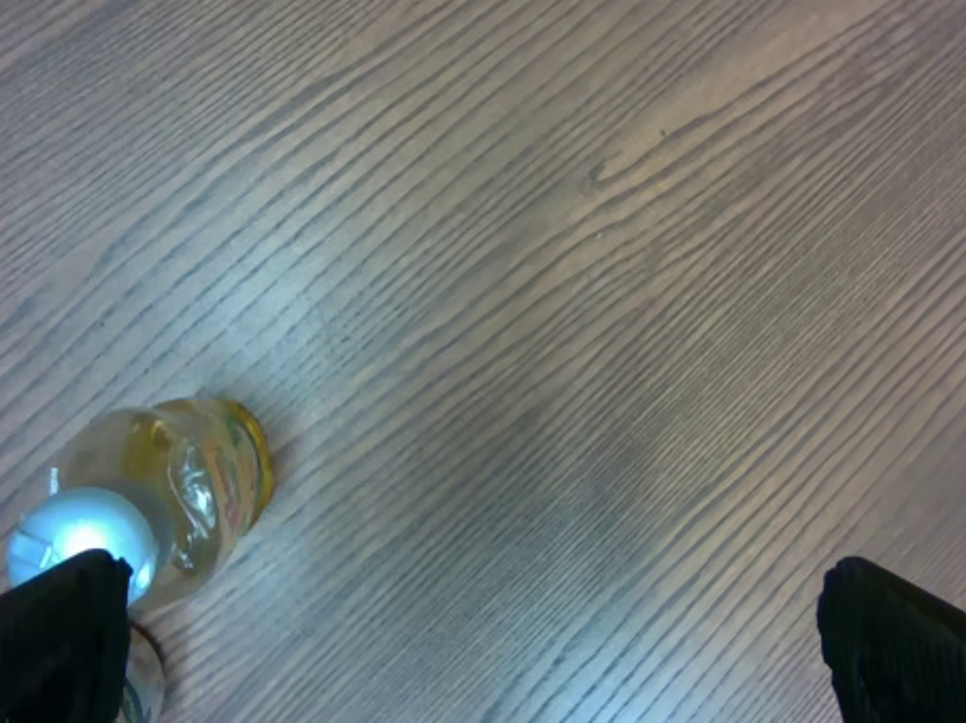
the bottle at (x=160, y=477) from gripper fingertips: 13.0 centimeters
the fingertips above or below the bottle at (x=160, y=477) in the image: below
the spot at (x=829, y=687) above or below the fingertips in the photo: below
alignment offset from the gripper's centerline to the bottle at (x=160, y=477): left: 9.1 centimeters, down: 4.2 centimeters
